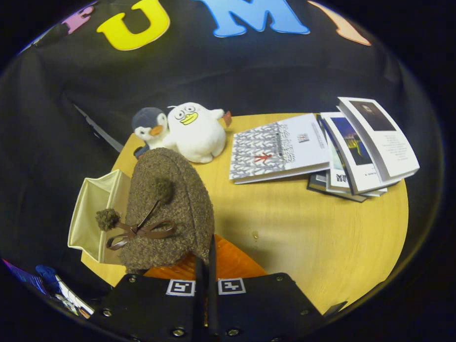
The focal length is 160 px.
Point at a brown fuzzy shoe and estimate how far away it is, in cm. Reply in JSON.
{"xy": [173, 234], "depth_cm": 11.2}
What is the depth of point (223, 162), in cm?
48.2
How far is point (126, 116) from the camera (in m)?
0.767
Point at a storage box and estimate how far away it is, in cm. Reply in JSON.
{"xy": [103, 193], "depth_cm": 48.0}
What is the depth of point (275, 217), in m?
0.337
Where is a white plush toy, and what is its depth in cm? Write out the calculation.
Pixel: (195, 136)
Edge pixels: (168, 127), (225, 138)
Size in the image = sqrt((225 - 168)**2 + (138 - 127)**2) = 58 px
Physical size ~ 16.3 cm
Depth = focal length * physical size / size in the image = 160 * 16.3 / 58 = 45.0 cm
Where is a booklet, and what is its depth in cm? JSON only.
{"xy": [279, 149], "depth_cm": 35.8}
